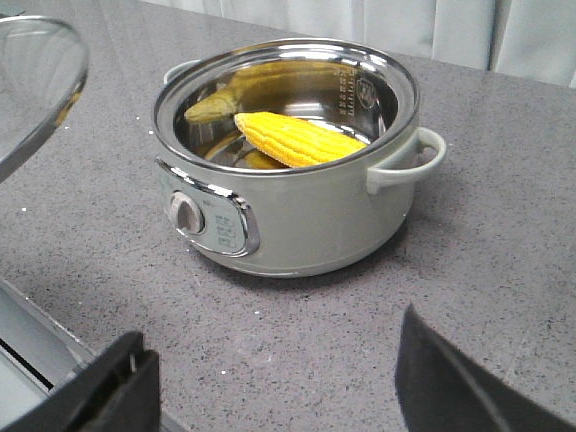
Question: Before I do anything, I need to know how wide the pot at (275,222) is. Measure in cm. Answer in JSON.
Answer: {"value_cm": 22.9}

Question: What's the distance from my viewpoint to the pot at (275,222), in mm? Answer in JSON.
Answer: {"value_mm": 384}

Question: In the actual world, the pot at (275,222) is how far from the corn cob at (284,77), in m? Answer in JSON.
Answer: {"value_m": 0.216}

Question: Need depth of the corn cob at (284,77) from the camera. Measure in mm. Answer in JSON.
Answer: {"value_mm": 531}

